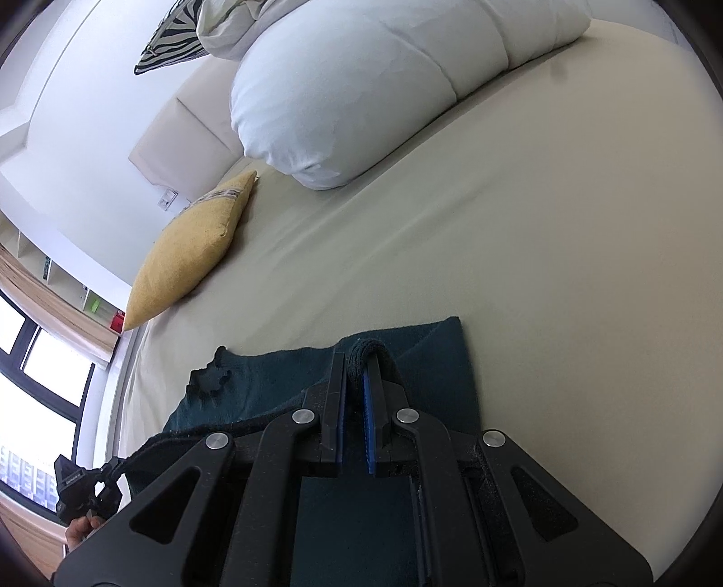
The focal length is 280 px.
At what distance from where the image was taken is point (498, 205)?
0.20m

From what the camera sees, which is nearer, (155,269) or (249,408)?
(249,408)

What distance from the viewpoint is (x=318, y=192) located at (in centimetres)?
41.1

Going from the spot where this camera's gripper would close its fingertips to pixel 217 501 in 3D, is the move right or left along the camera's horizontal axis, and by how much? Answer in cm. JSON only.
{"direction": "left", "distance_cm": 3.4}

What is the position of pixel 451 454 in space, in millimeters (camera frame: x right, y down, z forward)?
(25, 43, 61)

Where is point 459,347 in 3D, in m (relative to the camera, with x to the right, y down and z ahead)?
(0.066, 0.035, 0.165)

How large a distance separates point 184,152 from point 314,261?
1.82 meters

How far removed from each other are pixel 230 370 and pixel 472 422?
0.26 meters

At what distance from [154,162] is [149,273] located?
1.53 metres

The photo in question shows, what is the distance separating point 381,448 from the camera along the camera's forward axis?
6.9 centimetres

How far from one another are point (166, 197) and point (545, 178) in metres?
2.40

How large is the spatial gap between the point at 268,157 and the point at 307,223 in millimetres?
106

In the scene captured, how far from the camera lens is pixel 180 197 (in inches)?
70.84

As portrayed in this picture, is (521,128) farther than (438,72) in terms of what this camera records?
No

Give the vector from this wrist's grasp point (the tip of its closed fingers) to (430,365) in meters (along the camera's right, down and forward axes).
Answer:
(0.048, 0.011, 0.042)

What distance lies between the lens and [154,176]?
5.006 ft

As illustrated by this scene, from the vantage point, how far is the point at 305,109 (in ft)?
0.92

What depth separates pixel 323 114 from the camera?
287mm

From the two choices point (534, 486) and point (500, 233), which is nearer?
point (534, 486)

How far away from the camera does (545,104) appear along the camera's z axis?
21.0 cm

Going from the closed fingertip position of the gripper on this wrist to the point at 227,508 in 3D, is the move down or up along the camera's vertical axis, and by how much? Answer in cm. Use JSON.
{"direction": "down", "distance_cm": 1.9}

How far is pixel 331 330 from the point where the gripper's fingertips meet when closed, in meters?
0.12

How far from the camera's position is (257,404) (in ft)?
0.81

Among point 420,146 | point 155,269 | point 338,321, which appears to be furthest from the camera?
point 155,269

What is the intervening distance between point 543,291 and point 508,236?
5.3 cm

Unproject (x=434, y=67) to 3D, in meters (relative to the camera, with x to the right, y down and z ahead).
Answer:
(0.105, -0.291, 0.265)

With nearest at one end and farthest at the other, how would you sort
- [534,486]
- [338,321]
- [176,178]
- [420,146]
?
[534,486], [338,321], [420,146], [176,178]
